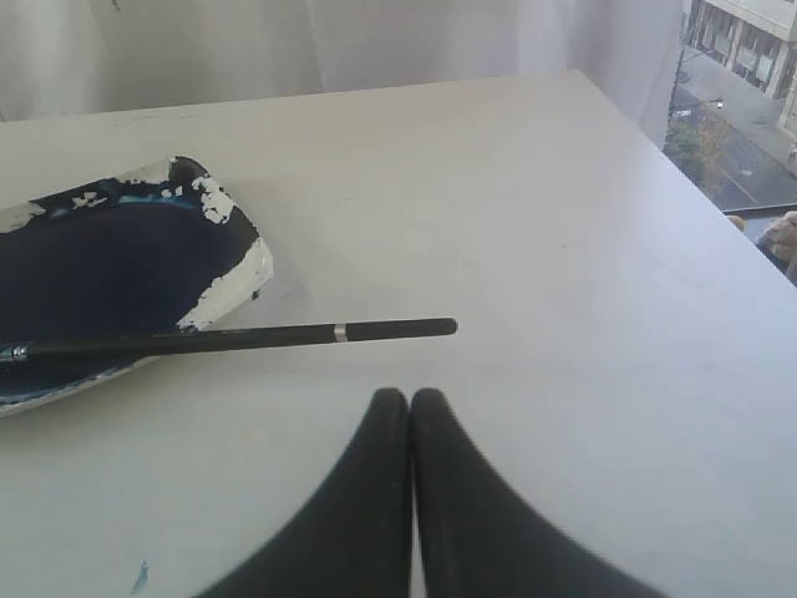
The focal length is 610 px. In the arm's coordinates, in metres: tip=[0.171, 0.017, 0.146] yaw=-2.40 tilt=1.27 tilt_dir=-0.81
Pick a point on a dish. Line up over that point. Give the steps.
Dish: at (231, 283)
Where the gripper would land: below the picture
Gap right in the picture ~ -0.114 m
Gap up in the picture ~ 0.240 m
Picture right, in the arm's axes = (cos(yaw), sin(yaw)) = (cos(-2.40), sin(-2.40)) = (-0.737, -0.675)
Picture up, in the arm's axes = (-sin(yaw), cos(yaw)) = (0.675, -0.737)
Move = gap right * picture right + gap up * picture up = -0.114 * (-0.737, -0.675) + 0.240 * (0.675, -0.737) = (0.246, -0.100) m
New position = tip + move = (0.171, 0.017) + (0.246, -0.100) = (0.417, -0.083) m
Length of the move = sqrt(0.246**2 + (-0.100)**2) = 0.266 m
Lined up before the move (within 0.02 m)? 0.266 >= 0.02, so no
